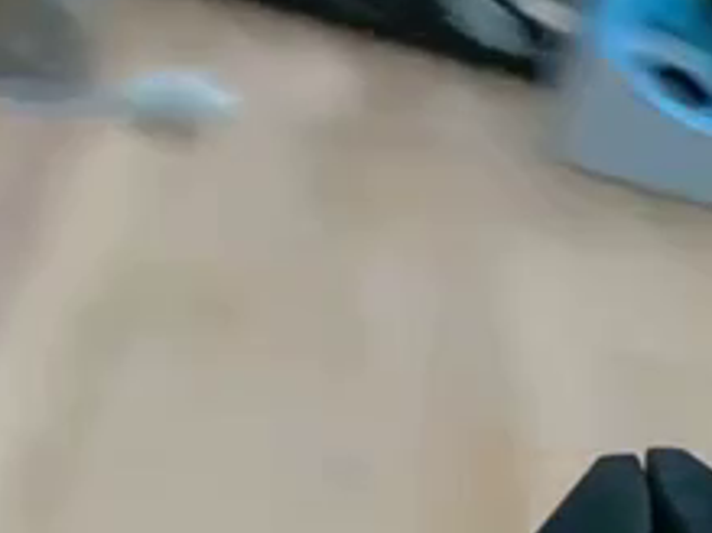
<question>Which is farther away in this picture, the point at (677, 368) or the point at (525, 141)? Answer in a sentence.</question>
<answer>I think the point at (525, 141).</answer>
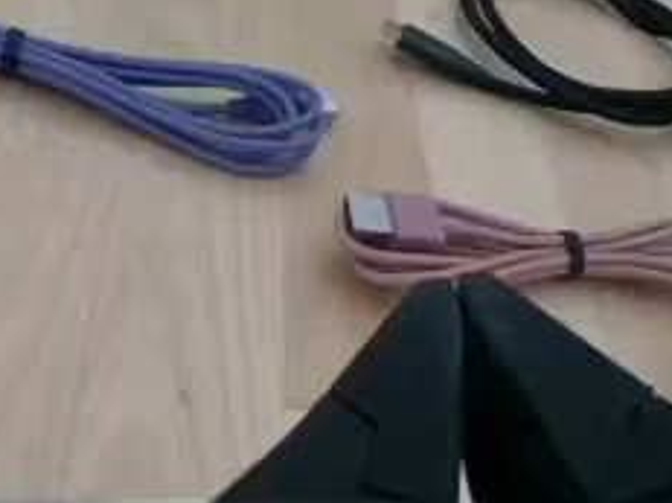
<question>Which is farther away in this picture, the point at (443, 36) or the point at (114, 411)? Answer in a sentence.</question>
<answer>I think the point at (443, 36).</answer>
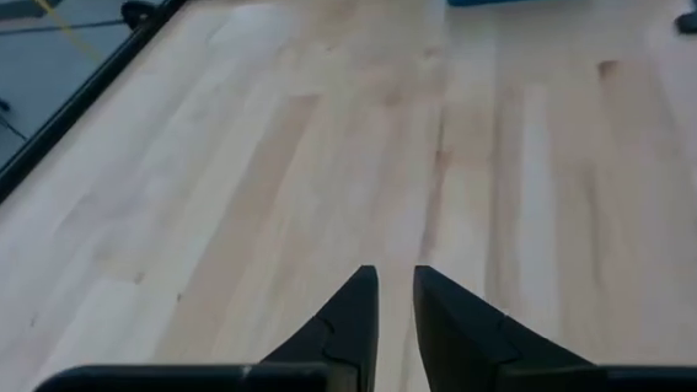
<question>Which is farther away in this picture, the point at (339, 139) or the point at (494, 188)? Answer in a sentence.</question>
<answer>I think the point at (339, 139).</answer>
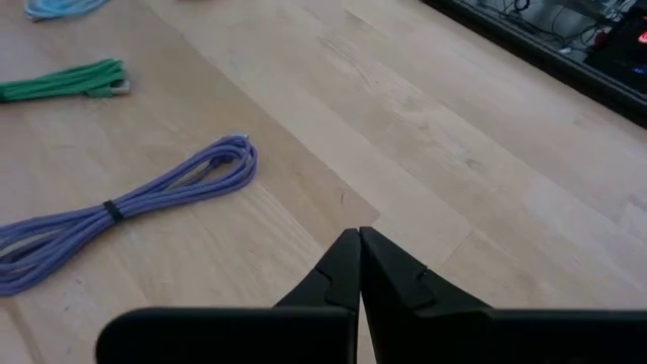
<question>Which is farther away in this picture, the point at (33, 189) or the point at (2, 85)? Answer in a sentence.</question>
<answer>I think the point at (2, 85).</answer>
